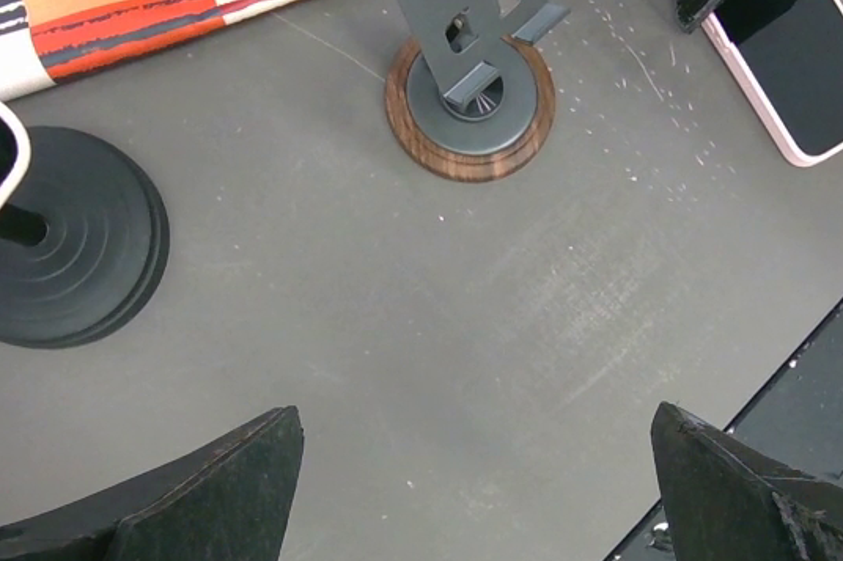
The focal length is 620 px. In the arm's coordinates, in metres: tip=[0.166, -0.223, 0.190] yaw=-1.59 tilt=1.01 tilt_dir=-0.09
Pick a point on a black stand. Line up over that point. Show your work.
Black stand: pixel (65, 267)
Spot straight below the gripper: (444, 426)
Gap right in the image ≈ -0.186 m
Gap up in the image ≈ 0.076 m
Image right, in the arm's axes = (cos(yaw), sin(yaw)) = (cos(-1.59), sin(-1.59)) = (-0.019, -1.000)
Image up, in the arm's axes = (-sin(yaw), cos(yaw)) = (1.000, -0.019)
Move = gap right · image right + gap up · image up = -0.186 · (-0.019, -1.000) + 0.076 · (1.000, -0.019) = (0.080, 0.185) m
Goal = tip + move = (0.166, -0.223) + (0.080, 0.185) = (0.246, -0.038) m
Distance to move = √(0.080² + 0.185²) = 0.202 m
Lined up to begin with (within 0.02 m)? 0.202 ≥ 0.02, so no
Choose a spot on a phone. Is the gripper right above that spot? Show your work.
Phone: pixel (782, 32)
Spot straight below the gripper: (444, 426)
Gap right in the image ≈ 0.195 m
Gap up in the image ≈ 0.225 m
Image right, in the arm's axes = (cos(yaw), sin(yaw)) = (cos(-1.59), sin(-1.59)) = (-0.019, -1.000)
Image up, in the arm's axes = (-sin(yaw), cos(yaw)) = (1.000, -0.019)
Move = gap right · image right + gap up · image up = 0.195 · (-0.019, -1.000) + 0.225 · (1.000, -0.019) = (0.221, -0.199) m
Goal = tip + move = (0.166, -0.223) + (0.221, -0.199) = (0.387, -0.422) m
Distance to move = √(0.221² + (-0.199)²) = 0.297 m
Lined up (within 0.02 m)? 0.297 ≥ 0.02, so no
